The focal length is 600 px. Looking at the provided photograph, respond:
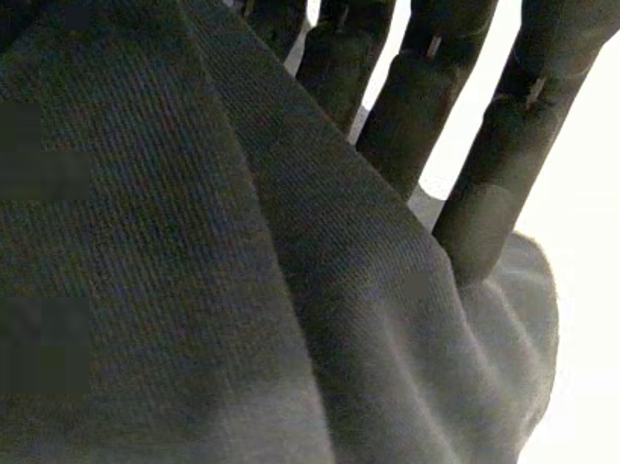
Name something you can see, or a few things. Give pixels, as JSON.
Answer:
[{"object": "cloth", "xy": [103, 366]}]

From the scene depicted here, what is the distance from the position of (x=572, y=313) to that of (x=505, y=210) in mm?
503

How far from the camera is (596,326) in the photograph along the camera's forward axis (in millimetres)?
605

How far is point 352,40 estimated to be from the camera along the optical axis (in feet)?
0.432

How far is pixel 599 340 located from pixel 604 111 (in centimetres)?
23.5

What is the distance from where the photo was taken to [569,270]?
24.85 inches

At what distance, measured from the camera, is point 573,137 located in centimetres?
64.4

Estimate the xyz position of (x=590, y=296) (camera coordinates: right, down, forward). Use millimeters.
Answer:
(284, 66, 616)

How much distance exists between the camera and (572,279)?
62.8cm

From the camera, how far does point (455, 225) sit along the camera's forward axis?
0.125 meters

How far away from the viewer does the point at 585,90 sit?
2.108 ft

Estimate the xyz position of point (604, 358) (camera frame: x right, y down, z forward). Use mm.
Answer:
(253, 109, 520)

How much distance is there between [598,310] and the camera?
610 mm
